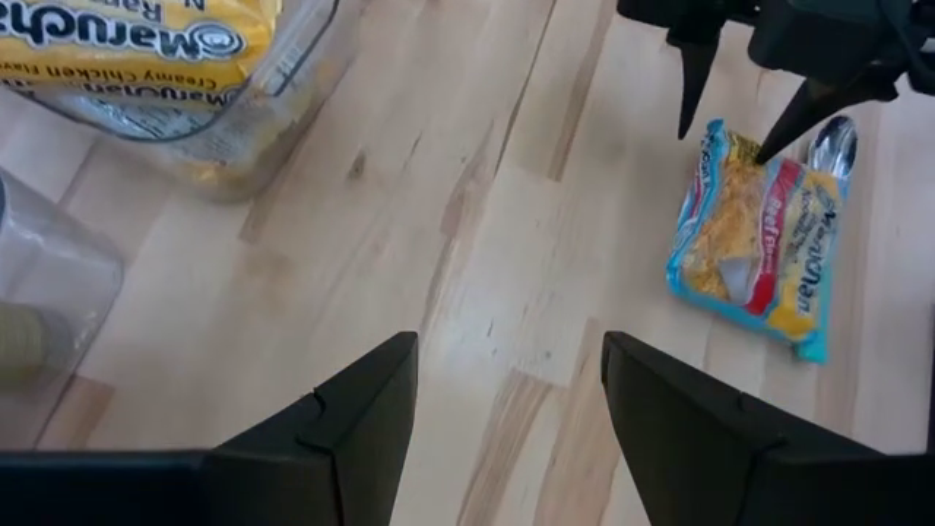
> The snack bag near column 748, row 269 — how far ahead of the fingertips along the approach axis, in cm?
In the gripper's forward direction, the gap from the tips to the snack bag near column 748, row 269 measures 18.0 cm.
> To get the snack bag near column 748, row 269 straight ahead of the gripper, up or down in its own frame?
To aim directly at the snack bag near column 748, row 269, the end effector must shift, in its own frame, down.
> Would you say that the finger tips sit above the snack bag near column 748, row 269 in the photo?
No.
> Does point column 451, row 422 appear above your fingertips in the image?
No.
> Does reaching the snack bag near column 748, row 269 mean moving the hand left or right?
To reach the snack bag near column 748, row 269, the hand has to go right.
